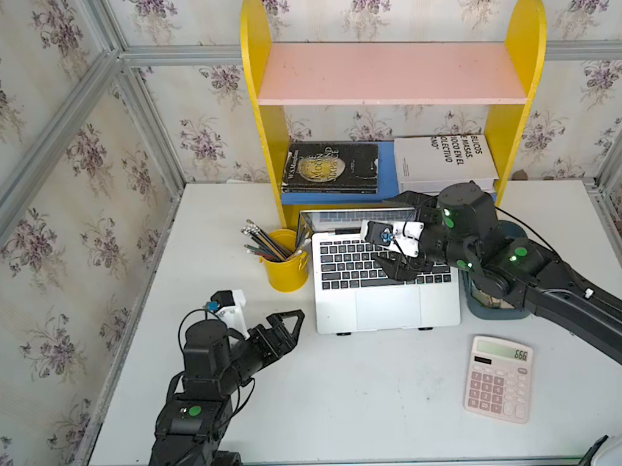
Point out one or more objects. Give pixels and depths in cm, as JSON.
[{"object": "pink calculator", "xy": [497, 382], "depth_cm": 85.9}, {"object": "yellow pencil cup", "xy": [290, 274], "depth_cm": 96.4}, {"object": "black laptop stand", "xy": [342, 333], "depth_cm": 93.0}, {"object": "black book", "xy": [352, 168], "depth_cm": 103.6}, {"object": "pencils bundle in cup", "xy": [261, 244], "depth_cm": 93.8}]
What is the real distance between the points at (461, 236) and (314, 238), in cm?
42.2
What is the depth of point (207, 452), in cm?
56.0
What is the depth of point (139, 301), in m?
1.042
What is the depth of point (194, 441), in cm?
55.0
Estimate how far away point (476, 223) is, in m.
0.560
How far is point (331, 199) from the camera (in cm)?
98.5
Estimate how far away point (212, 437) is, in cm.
57.5
